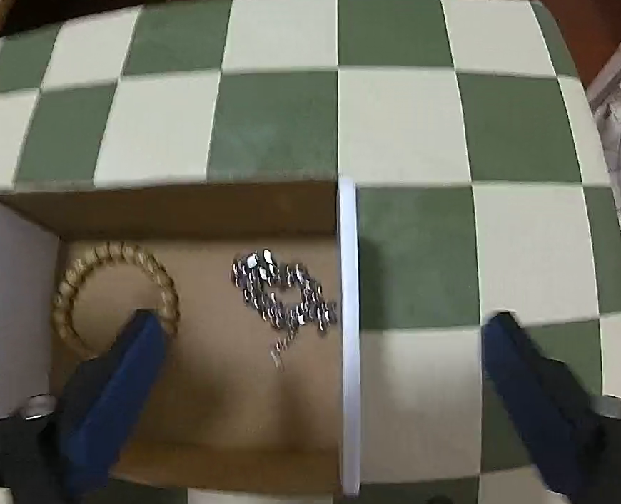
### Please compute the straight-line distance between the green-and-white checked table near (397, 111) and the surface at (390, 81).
Approx. 2.2 centimetres.

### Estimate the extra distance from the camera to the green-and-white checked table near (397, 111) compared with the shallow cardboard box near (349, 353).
Approx. 9.8 centimetres.

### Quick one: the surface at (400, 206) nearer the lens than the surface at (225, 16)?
Yes.

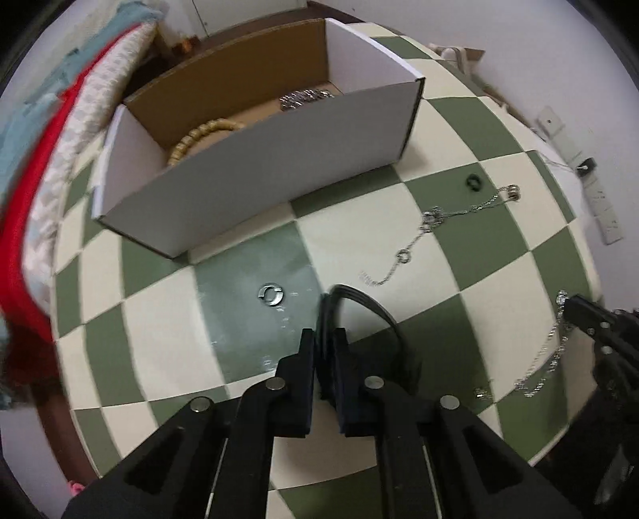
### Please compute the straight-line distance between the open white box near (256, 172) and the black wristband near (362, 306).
Approx. 9.0 centimetres.

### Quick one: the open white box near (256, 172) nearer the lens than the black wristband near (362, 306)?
Yes.

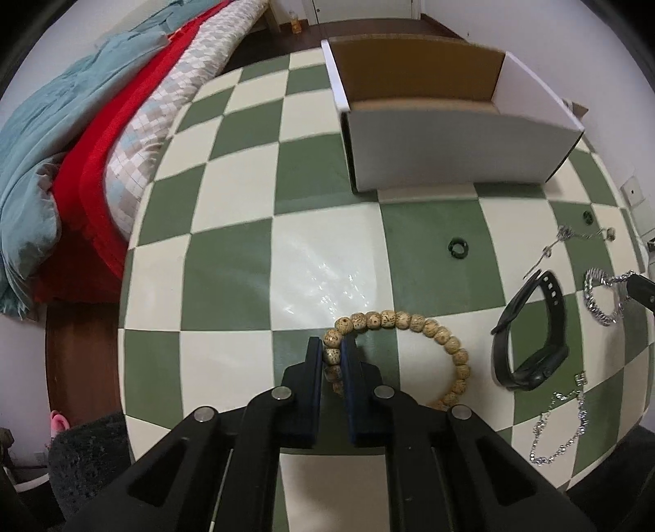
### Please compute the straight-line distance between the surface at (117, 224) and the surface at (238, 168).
Approx. 22.0 centimetres.

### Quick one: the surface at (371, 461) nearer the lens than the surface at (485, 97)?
Yes.

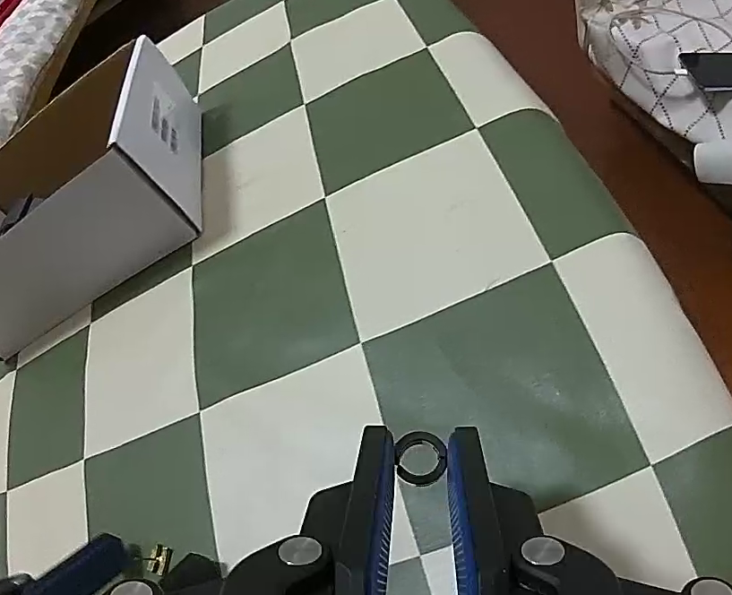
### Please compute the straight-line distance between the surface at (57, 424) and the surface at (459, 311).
Approx. 21.2 centimetres.

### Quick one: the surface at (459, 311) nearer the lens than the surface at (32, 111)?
Yes.

